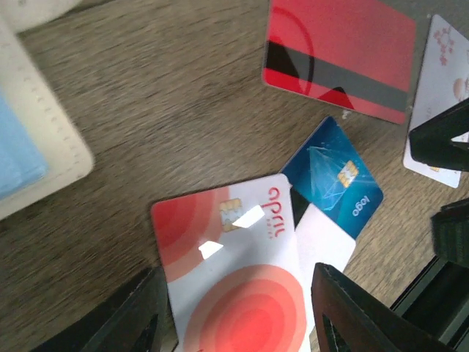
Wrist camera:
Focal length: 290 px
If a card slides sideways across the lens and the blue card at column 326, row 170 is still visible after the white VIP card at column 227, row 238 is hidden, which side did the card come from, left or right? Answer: left
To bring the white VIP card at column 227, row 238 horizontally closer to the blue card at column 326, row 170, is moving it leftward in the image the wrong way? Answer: yes
